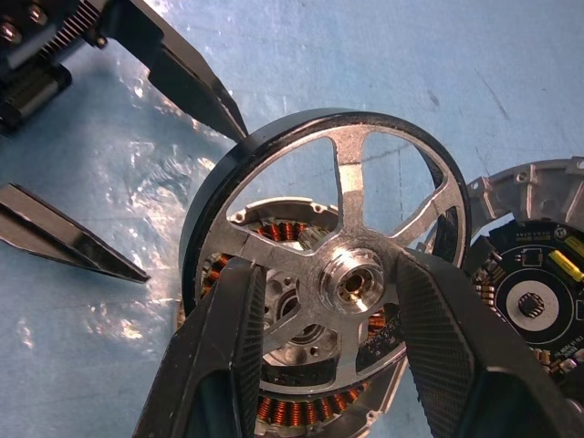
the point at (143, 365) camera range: 6 inches
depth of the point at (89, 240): 5 inches
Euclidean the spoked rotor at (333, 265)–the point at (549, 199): 3 inches
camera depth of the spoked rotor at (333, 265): 4 inches
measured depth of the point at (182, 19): 8 inches
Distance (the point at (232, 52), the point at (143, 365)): 7 inches
